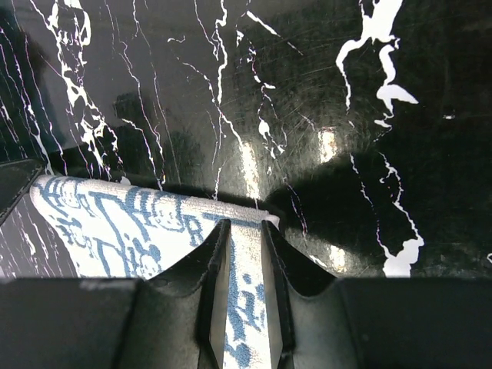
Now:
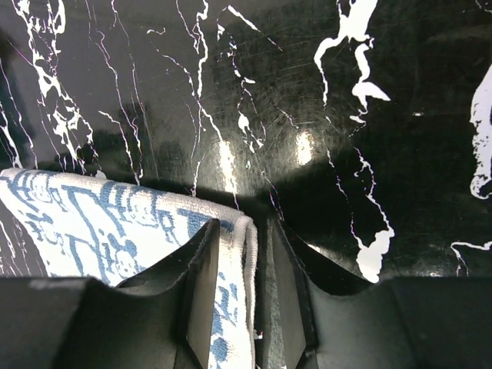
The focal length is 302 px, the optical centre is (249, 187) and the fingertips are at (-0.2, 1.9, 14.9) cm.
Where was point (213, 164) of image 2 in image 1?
[234, 170]
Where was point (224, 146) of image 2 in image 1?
[244, 152]
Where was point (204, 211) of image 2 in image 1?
[229, 213]
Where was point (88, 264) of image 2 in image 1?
[114, 267]
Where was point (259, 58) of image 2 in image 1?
[279, 63]
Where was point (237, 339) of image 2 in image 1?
[261, 345]
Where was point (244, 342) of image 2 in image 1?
[266, 348]
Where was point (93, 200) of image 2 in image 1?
[119, 205]
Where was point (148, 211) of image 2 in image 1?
[173, 216]
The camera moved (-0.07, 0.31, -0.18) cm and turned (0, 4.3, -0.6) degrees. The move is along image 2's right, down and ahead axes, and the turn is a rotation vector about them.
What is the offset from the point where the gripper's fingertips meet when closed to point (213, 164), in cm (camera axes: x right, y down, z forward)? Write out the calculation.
Match in image 1: (234, 170)
Lens distortion: small
Corrected for the turn = (234, 170) rotated by (0, -4.3, 0.6) degrees = (211, 170)
Disparity in y = 170 − 164 = 6 px, too small to triangulate
Depth by eye ≈ 16.2 cm
Right of the camera = (x − centre x) × depth / focal length = (213 − 249) × 16.2 / 302 = -1.9 cm
Down from the camera = (y − centre y) × depth / focal length = (164 − 187) × 16.2 / 302 = -1.2 cm
Offset = (right, down, depth) − fingertips = (-1.9, -1.2, 16.2) − (-0.2, 1.9, 14.9) = (-1.7, -3.1, 1.3) cm
Between the fingers? no
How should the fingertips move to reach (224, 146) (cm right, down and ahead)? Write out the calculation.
Match in image 1: (244, 152)
Lens distortion: small
Corrected for the turn = (244, 152) rotated by (0, -4.3, 0.6) degrees = (222, 152)
Disparity in y = 152 − 146 = 6 px, too small to triangulate
Depth by eye ≈ 15.4 cm
Right of the camera = (x − centre x) × depth / focal length = (224 − 249) × 15.4 / 302 = -1.3 cm
Down from the camera = (y − centre y) × depth / focal length = (146 − 187) × 15.4 / 302 = -2.1 cm
Offset = (right, down, depth) − fingertips = (-1.3, -2.1, 15.4) − (-0.2, 1.9, 14.9) = (-1.1, -4.0, 0.5) cm
Between the fingers? no
